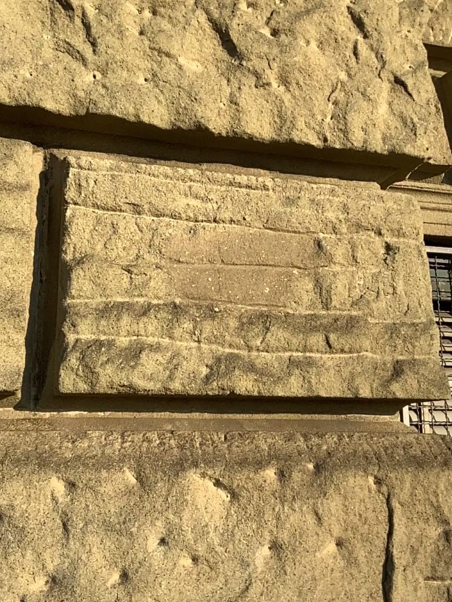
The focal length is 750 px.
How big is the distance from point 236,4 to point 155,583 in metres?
1.10

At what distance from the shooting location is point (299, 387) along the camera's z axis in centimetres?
137

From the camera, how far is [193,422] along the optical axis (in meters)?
1.36

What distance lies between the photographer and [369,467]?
4.46ft

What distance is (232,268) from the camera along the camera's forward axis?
1402 millimetres

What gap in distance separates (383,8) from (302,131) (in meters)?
0.37

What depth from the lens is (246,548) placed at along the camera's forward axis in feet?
4.16

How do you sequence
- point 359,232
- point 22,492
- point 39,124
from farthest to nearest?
1. point 359,232
2. point 39,124
3. point 22,492

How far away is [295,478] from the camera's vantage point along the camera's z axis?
1317 mm

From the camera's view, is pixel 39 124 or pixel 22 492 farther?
pixel 39 124

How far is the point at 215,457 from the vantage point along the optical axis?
1.29 metres

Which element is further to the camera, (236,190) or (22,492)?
(236,190)

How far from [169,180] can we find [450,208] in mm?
1000

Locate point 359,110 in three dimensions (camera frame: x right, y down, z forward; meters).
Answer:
(0.28, -0.40, 1.54)

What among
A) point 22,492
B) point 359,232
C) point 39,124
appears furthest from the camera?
point 359,232

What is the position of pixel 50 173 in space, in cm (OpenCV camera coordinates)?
(-31, -23, 133)

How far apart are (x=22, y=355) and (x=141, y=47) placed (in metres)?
0.62

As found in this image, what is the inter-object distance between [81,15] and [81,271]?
49 cm

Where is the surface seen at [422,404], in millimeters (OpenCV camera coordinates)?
(406, 215, 1551)

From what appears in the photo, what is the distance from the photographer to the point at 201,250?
139 centimetres

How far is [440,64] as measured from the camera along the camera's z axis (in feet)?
6.87

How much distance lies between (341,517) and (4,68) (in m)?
1.00
